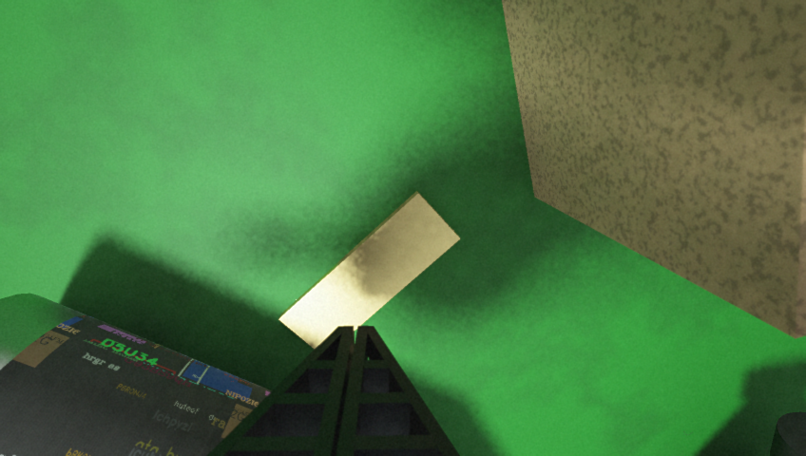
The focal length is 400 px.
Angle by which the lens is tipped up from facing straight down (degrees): 17 deg
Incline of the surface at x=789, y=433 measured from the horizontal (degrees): 90 deg
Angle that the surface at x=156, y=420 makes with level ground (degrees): 74 deg
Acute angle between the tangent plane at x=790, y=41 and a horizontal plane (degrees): 90 deg
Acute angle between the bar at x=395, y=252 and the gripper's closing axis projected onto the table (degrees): 43 deg
